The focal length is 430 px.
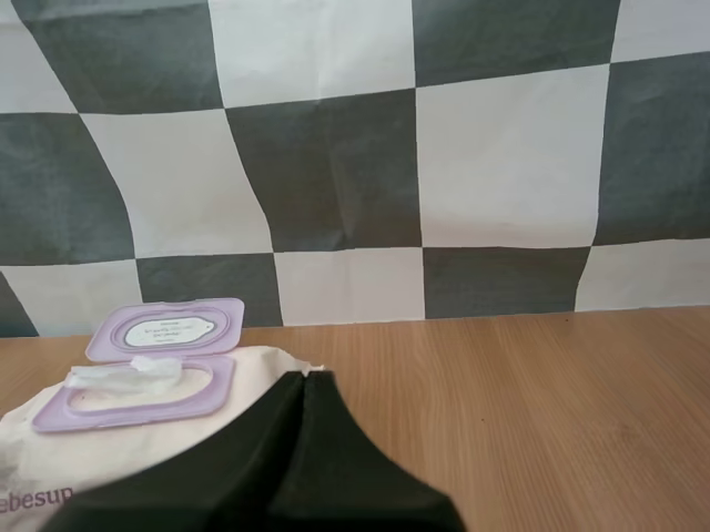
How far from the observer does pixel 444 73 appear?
1.129ft

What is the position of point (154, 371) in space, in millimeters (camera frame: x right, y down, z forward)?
(-132, 66, 279)

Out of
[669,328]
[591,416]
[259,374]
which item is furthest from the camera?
[669,328]

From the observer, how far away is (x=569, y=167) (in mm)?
382

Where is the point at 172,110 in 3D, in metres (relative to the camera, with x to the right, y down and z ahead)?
(-0.161, -0.139, 0.371)

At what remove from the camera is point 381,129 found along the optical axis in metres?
0.365

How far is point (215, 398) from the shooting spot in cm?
25.9

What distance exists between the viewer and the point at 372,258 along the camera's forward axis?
448mm

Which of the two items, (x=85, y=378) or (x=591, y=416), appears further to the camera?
(x=591, y=416)

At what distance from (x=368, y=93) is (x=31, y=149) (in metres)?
0.344

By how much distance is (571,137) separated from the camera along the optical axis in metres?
0.371

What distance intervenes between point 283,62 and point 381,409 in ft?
0.958

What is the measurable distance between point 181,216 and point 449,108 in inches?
11.26

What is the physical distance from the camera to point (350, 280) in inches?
18.12

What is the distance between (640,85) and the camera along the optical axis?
35.1cm

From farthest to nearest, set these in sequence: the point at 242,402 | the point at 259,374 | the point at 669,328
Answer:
the point at 669,328, the point at 259,374, the point at 242,402

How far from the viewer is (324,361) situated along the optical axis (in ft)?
1.370

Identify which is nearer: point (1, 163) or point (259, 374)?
point (259, 374)

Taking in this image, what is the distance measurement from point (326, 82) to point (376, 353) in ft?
0.821

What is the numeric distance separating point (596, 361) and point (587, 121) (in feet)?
0.697

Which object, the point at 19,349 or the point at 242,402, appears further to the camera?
the point at 19,349

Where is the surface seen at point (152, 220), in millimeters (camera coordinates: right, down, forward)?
(-217, -53, 452)

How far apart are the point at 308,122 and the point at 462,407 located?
0.268 metres
